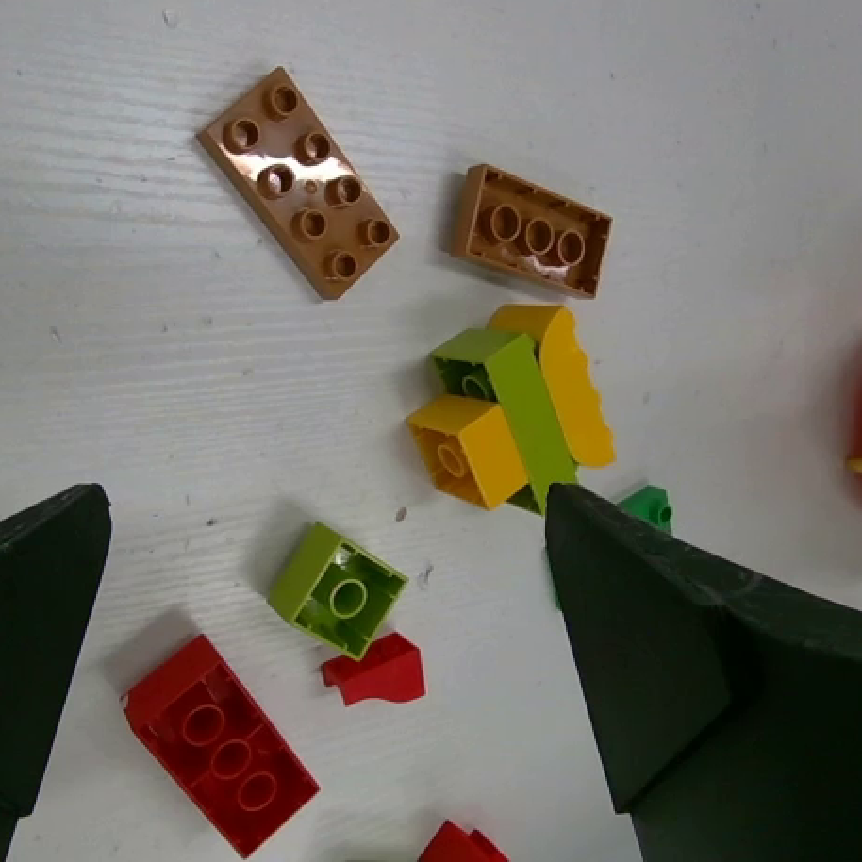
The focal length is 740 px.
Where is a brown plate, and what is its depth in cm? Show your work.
Location: (298, 180)
Opposite edges: (236, 100), (369, 269)
Apparent size = sqrt((369 - 236)**2 + (269 - 100)**2) = 215 px
True size ~ 6.3 cm
Distance = focal length * true size / apparent size = 740 * 6.3 / 215 = 21.7 cm
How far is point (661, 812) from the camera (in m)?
0.097
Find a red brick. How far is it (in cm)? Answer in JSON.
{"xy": [223, 747], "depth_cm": 22.3}
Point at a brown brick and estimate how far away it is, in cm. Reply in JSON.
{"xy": [536, 231], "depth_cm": 26.9}
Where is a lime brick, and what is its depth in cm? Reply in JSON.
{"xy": [344, 591], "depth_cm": 24.2}
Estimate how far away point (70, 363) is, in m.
0.206
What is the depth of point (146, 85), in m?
0.205
